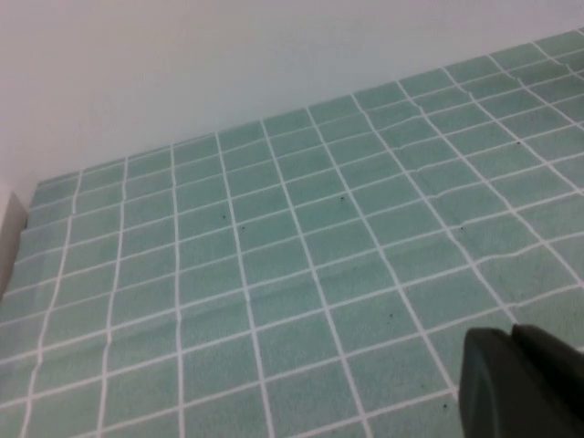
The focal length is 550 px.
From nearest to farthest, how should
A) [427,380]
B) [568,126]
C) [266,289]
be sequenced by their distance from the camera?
[427,380]
[266,289]
[568,126]

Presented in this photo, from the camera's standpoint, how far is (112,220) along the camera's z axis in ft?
1.522

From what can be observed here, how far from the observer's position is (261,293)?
35.8 cm

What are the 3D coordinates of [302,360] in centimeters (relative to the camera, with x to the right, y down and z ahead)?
(0.5, 7.6, 31.0)

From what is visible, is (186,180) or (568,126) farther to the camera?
(186,180)

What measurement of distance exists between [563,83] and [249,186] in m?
0.276

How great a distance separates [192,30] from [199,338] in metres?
0.274

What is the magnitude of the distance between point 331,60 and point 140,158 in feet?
0.665

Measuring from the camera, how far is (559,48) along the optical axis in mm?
514

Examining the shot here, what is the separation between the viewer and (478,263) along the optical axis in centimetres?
33.6

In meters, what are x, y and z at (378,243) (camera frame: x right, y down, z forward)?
(0.056, 0.012, 0.370)

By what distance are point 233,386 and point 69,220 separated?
0.824 ft

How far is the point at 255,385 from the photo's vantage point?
305mm

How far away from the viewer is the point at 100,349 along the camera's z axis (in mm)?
351

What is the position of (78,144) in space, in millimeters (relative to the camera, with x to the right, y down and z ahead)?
(-203, -76, 527)

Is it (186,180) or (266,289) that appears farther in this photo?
(186,180)

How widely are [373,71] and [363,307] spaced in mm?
280

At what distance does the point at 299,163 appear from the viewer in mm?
465

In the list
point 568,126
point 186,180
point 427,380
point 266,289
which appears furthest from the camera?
point 186,180

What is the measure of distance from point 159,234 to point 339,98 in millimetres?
224

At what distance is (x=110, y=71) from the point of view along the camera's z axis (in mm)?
488

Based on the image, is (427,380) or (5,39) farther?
(5,39)

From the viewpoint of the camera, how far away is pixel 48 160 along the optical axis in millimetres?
532
